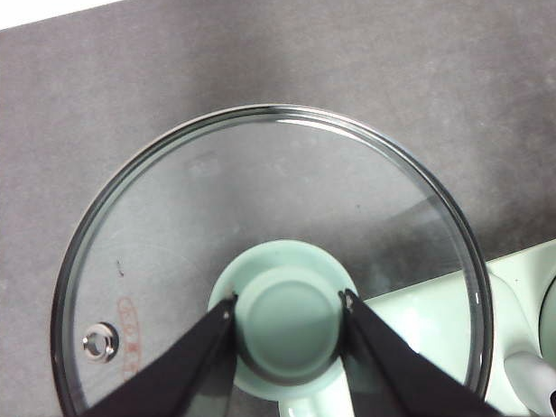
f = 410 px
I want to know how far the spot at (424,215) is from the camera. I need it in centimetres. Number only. 15.7
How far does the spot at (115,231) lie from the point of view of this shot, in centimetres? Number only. 15.3
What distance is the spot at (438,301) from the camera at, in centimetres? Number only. 29.3
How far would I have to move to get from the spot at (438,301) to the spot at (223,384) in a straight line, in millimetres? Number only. 232
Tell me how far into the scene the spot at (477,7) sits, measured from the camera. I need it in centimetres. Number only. 45.3
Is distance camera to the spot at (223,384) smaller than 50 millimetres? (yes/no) No
